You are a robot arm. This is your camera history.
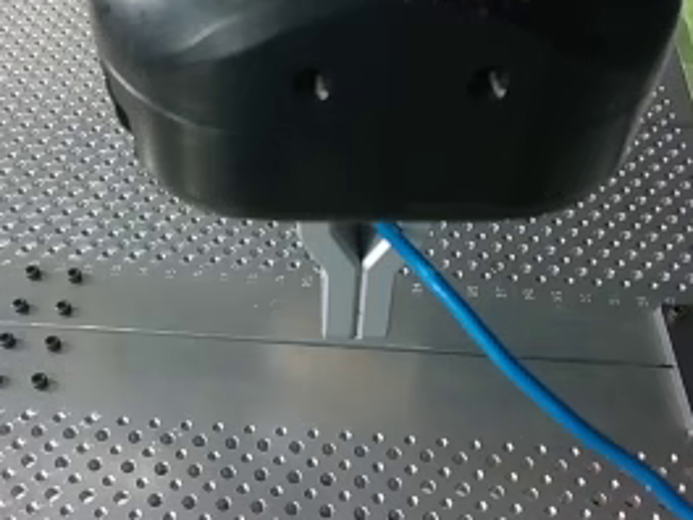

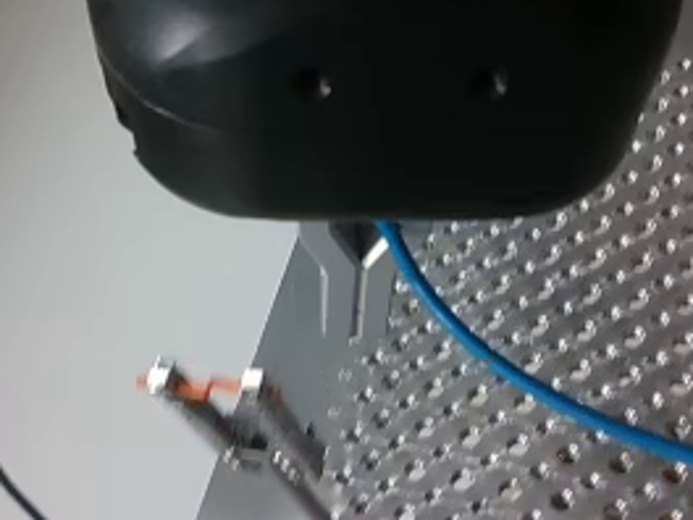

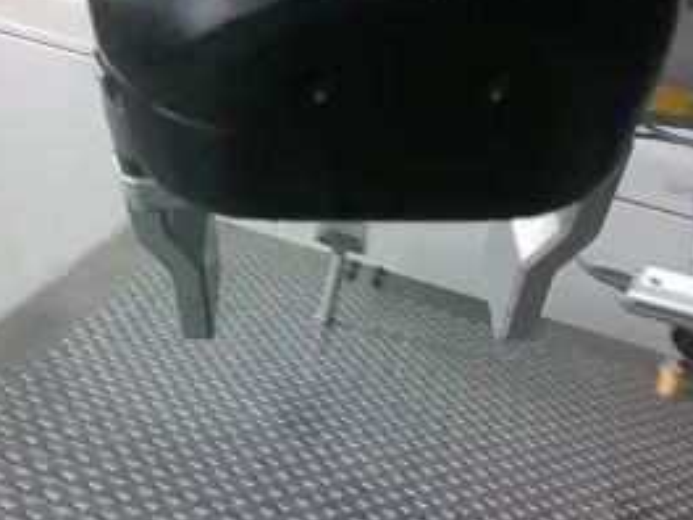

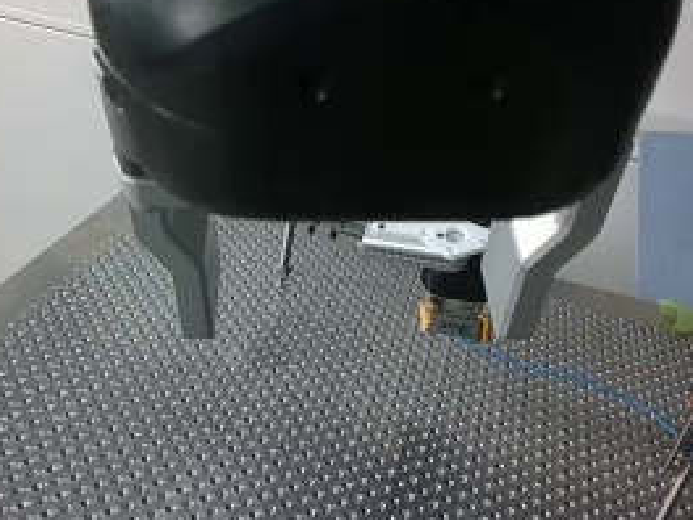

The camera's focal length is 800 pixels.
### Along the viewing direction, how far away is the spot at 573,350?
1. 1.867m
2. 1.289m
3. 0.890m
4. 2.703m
3

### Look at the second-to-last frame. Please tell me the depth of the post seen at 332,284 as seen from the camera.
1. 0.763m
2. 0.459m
1

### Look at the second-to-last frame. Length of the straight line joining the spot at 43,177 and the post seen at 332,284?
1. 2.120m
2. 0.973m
2

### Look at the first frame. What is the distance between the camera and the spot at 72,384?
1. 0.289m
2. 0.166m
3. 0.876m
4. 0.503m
4

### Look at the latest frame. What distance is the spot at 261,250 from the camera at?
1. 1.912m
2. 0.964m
2

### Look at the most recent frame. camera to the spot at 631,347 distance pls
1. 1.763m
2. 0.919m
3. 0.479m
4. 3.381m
2

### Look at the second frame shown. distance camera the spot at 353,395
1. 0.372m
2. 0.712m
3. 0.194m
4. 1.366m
1

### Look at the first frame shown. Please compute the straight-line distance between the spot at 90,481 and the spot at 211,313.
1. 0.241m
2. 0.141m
2

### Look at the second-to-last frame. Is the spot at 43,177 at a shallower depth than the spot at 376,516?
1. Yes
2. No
2

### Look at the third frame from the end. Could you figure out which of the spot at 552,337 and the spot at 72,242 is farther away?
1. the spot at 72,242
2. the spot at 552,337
1

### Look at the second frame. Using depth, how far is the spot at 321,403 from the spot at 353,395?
0.015m.

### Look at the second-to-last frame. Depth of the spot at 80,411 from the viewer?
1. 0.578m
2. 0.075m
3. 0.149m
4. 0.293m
1

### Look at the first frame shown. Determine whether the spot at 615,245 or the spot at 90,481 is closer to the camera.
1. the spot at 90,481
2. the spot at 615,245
1

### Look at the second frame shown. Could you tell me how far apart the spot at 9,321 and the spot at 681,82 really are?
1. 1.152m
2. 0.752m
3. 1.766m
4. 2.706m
1

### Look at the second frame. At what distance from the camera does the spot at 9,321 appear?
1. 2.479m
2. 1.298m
2

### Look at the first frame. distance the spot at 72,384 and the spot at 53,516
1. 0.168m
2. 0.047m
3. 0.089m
3

